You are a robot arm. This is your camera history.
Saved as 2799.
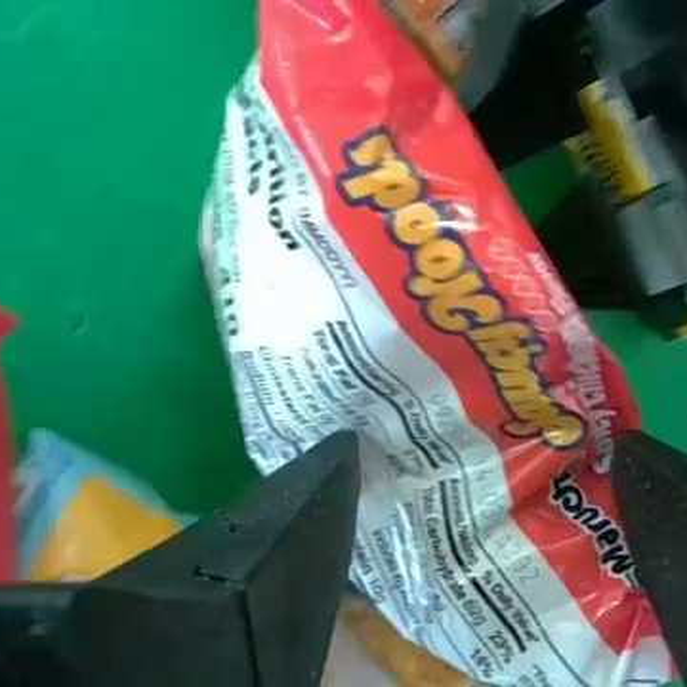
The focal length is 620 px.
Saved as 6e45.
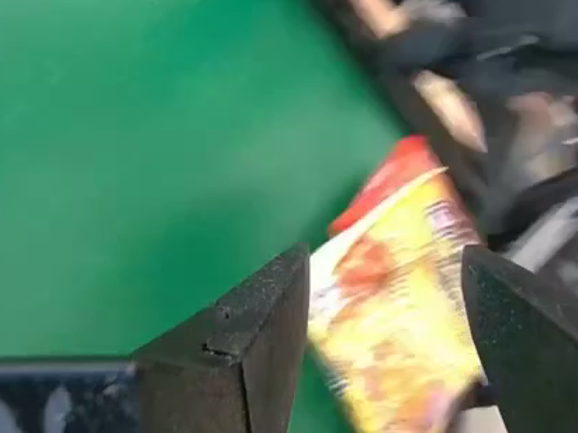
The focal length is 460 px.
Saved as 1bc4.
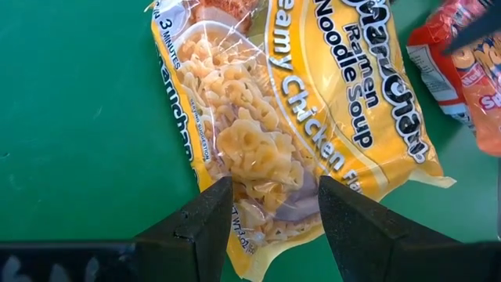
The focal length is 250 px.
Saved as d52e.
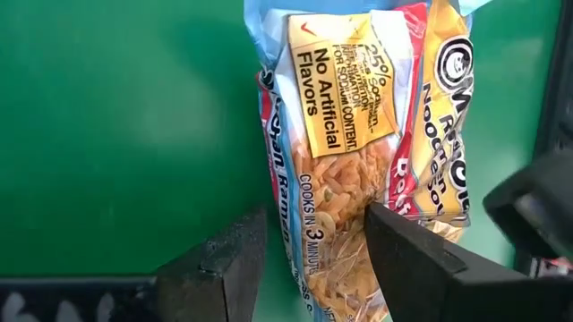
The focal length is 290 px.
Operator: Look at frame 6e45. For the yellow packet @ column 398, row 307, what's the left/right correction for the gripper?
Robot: 0.017 m to the right.
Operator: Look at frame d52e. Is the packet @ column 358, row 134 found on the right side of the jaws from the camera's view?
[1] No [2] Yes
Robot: 2
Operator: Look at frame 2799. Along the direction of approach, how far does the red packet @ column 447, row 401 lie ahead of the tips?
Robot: 0.007 m.
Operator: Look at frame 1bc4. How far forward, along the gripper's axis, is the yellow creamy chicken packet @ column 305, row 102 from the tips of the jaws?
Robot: 0.020 m.
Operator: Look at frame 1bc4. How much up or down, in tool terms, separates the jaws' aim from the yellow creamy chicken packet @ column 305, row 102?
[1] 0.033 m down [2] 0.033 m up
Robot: 2
